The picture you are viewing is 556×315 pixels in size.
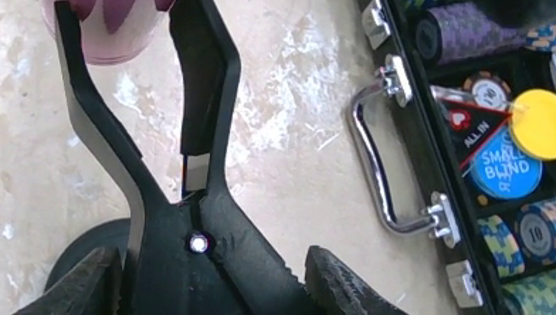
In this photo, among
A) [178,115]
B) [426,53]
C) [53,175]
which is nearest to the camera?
[53,175]

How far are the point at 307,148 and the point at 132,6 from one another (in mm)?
295

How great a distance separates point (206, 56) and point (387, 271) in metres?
0.305

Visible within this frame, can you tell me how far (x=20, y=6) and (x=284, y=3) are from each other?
0.598 feet

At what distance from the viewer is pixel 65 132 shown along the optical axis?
389mm

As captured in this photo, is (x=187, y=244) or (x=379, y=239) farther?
(x=379, y=239)

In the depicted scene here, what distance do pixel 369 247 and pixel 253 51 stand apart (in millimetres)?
155

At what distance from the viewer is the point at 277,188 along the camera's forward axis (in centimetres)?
41.0

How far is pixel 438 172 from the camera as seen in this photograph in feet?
1.303

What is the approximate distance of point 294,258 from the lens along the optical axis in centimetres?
40.0

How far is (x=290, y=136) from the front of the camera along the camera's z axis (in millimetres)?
422

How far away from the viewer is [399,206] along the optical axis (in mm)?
424

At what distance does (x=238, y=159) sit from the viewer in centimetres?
40.9

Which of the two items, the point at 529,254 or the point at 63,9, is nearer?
the point at 63,9

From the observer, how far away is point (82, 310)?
0.321ft

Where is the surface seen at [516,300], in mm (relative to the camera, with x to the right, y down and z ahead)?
(142, 86, 378)

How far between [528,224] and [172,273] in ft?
1.152

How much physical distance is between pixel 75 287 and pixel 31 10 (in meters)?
0.347

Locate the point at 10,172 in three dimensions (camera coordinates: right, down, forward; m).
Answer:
(-0.169, 0.009, 0.374)

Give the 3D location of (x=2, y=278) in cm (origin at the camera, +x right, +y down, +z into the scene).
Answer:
(-16.8, 7.3, 35.7)

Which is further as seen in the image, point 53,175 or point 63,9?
point 53,175

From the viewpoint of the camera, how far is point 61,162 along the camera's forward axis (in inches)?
15.08

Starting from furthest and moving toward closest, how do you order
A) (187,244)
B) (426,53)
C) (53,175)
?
(426,53), (53,175), (187,244)
